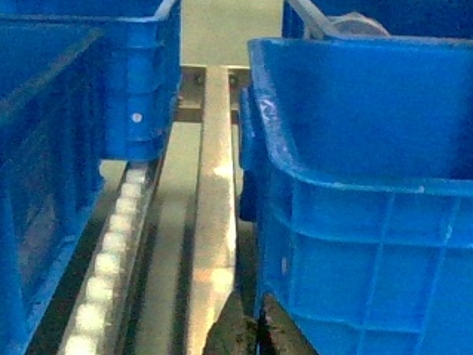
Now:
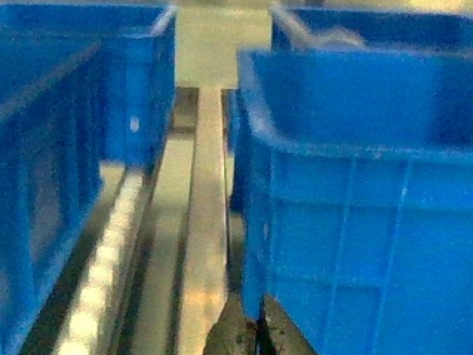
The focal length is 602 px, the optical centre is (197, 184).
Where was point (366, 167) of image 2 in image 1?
[404, 202]
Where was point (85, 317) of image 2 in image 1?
[83, 336]
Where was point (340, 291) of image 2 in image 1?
[368, 338]
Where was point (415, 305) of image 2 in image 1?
[454, 353]
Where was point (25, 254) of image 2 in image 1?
[14, 279]
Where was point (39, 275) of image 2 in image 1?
[31, 296]
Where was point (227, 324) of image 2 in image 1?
on the gripper
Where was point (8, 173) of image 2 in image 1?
out of view
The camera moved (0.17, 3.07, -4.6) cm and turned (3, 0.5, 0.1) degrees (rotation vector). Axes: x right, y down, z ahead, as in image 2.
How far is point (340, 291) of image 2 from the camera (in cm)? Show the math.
Same point in image 1: (368, 338)
Lens distortion: small
Corrected for the turn = (368, 338) rotated by (-3, -0.5, -0.1) degrees = (365, 371)
Parallax in y = 371 - 291 = 80 px
Pixels from centre = 371 - 184 = 187 px
Depth = (focal length × move down - pixels from centre × move ahead) / parallax = (602 × 3.07 - 187 × (-4.6)) / 80 = (1848.14 - (-860.2)) / 80 = 2708.34 / 80 = 33.9 cm
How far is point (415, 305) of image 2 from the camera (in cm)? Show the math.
Same point in image 1: (454, 353)
Lens distortion: small
Corrected for the turn = (454, 353) rotated by (-3, -0.5, -0.1) degrees = (452, 386)
Parallax in y = 386 - 305 = 81 px
Pixels from centre = 386 - 184 = 202 px
Depth = (focal length × move down - pixels from centre × move ahead) / parallax = (602 × 3.07 - 202 × (-4.6)) / 81 = (1848.14 - (-929.2)) / 81 = 2777.34 / 81 = 34.3 cm
